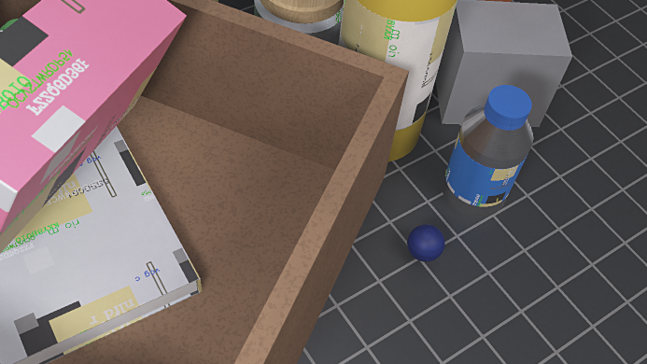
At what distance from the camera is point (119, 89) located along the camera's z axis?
415 mm

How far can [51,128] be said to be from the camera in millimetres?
376

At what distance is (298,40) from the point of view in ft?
1.652

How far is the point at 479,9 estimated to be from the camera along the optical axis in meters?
0.590

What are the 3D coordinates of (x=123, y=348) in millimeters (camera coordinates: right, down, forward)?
(-130, 109, 492)

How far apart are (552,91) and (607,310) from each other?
17.9 centimetres

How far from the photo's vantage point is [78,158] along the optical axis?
1.505 ft

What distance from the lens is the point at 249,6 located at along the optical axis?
2.282 ft

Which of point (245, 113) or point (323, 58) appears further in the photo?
point (245, 113)

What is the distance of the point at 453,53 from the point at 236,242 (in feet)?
0.745

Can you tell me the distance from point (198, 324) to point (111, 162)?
139mm

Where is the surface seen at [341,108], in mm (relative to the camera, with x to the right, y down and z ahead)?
(13, -52, 531)

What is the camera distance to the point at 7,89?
0.374 m

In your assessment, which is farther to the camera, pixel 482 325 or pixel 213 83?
pixel 213 83

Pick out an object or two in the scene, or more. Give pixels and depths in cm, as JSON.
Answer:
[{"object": "block", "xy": [501, 56], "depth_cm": 56.5}, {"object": "bottle", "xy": [489, 153], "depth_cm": 51.6}, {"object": "ball", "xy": [426, 243], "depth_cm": 52.9}, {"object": "box", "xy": [40, 105], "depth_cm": 37.9}]

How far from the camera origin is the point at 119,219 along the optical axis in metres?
0.526

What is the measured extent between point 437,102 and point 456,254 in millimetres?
151
